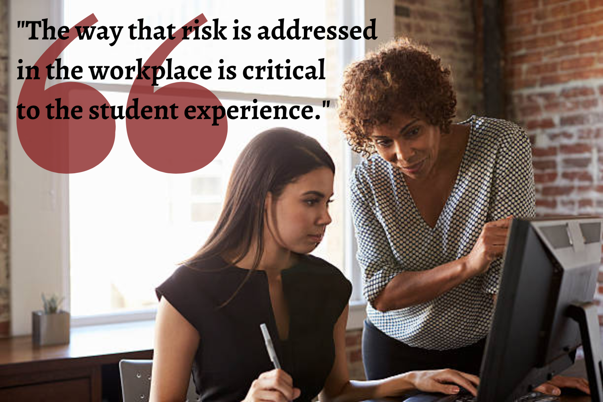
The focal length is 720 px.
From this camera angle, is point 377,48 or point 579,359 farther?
point 377,48

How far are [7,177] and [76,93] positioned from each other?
1.51ft

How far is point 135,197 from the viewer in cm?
335

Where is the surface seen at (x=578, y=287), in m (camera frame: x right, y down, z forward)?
(0.51, 0.16, 1.32)

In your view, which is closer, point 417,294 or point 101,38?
point 417,294

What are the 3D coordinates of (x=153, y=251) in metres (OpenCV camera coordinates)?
(-0.70, 0.24, 3.39)

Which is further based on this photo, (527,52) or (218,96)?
(527,52)

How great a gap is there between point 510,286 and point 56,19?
99.6 inches

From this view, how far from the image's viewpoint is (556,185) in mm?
4012

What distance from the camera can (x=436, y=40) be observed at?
4.17 meters

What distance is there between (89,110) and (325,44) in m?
1.36

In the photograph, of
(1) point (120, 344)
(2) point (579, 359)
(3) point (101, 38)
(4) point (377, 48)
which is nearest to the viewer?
(2) point (579, 359)

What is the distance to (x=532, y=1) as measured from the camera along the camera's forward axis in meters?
4.13

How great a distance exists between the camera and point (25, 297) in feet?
9.68

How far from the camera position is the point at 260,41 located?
12.0 feet

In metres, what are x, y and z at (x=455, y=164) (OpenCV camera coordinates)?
(0.44, -0.10, 2.04)

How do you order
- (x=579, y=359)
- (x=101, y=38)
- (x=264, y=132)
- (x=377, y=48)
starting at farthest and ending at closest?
(x=377, y=48), (x=101, y=38), (x=579, y=359), (x=264, y=132)

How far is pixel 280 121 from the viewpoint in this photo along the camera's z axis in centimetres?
370

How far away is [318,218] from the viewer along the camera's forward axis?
169 centimetres

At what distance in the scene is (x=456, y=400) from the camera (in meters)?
1.54

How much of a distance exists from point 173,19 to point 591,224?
2.50m

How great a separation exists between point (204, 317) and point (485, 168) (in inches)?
34.3

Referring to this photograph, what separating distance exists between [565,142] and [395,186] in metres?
2.24
